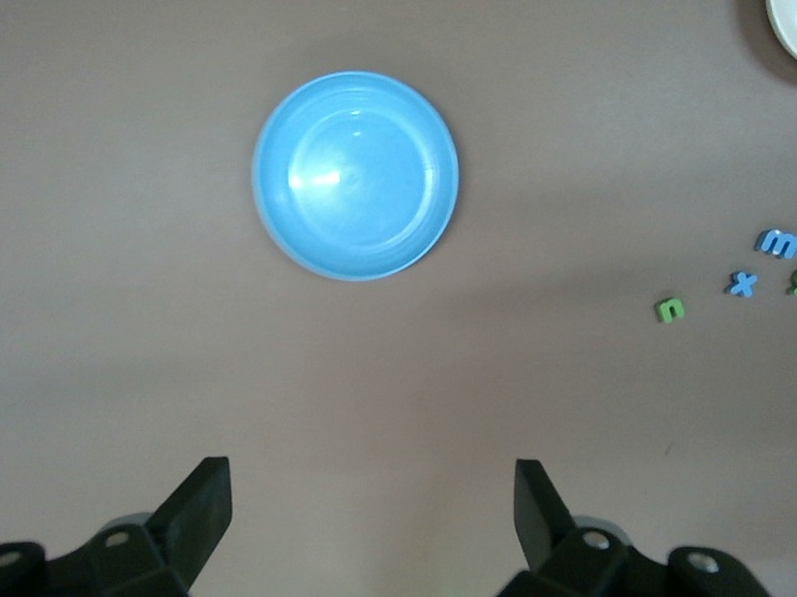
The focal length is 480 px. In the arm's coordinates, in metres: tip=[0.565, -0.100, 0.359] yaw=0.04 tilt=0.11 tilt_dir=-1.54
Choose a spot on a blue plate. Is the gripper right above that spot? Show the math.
Blue plate: pixel (355, 171)
Spot straight below the gripper: (393, 294)
Gap right in the image ≈ -0.035 m
Gap up in the image ≈ 0.129 m
Image right, in the arm's axes = (cos(yaw), sin(yaw)) = (cos(0.04), sin(0.04)) = (0.999, 0.040)
Image up, in the arm's axes = (-sin(yaw), cos(yaw)) = (-0.040, 0.999)
Move = gap right × image right + gap up × image up = -0.035 × (0.999, 0.040) + 0.129 × (-0.040, 0.999) = (-0.040, 0.127) m
Goal = tip + move = (0.565, -0.100) + (-0.040, 0.127) = (0.525, 0.027) m
Distance to move = √((-0.040)² + 0.127²) = 0.133 m
Lined up (within 0.02 m)? 0.133 ≥ 0.02, so no
